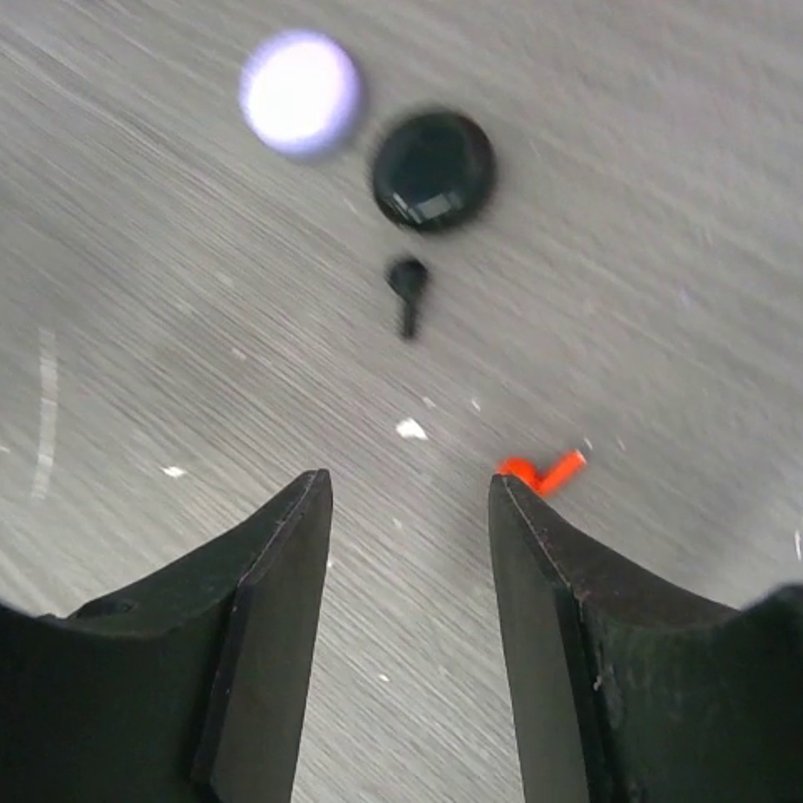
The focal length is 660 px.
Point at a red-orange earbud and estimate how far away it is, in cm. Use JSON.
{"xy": [561, 469], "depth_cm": 23.9}
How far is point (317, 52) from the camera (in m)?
0.260
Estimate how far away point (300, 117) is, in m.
0.260
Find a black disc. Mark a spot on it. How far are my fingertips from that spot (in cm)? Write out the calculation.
Where the fingertips would meet: at (408, 487), depth ≈ 14.9 cm
Black disc: at (432, 169), depth ≈ 24.5 cm
Ahead = object depth − fingertip depth = 24.5 − 14.9 = 9.6 cm
Right of the fingertips ≈ 0.8 cm
Down from the fingertips ≈ -10.7 cm
Distance = √(ahead² + right² + down²) = √(9.6² + 0.8² + (-10.7)²) = 14.4 cm
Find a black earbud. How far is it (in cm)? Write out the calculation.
Pixel: (409, 288)
Edges: (408, 256), (408, 340)
Apparent size = 340 − 256 = 84 px
Real size ≈ 3.2 cm
Distance from the camera = focal length × real size ÷ apparent size = 660 × 3.2 ÷ 84 = 25.1 cm
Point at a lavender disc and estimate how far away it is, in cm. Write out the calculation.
Pixel: (300, 91)
Edges: (259, 138), (346, 51)
Apparent size = √((346 − 259)² + (138 − 51)²) = 123 px
Real size ≈ 4.9 cm
Distance from the camera = focal length × real size ÷ apparent size = 660 × 4.9 ÷ 123 = 26.3 cm
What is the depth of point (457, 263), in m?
0.260
